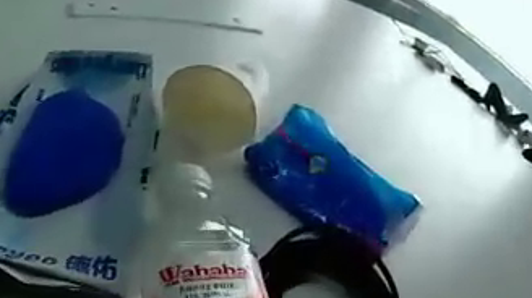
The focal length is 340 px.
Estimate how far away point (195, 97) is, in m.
0.24
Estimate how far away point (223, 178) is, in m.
0.25
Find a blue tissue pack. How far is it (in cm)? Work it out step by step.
Location: (330, 177)
Opposite edges: (268, 133), (393, 241)
Size in pixels = √((393 − 268)² + (241 − 133)²) = 165 px
Physical size ≈ 13.2 cm
Distance = focal length × physical size ÷ size in pixels = 340 × 13.2 ÷ 165 = 27.2 cm
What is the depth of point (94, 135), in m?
0.21
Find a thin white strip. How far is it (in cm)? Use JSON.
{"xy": [163, 17], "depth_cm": 41.4}
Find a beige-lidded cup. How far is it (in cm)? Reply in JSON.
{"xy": [208, 104], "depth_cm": 24.1}
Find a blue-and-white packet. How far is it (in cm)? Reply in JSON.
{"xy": [57, 174], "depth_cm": 17.8}
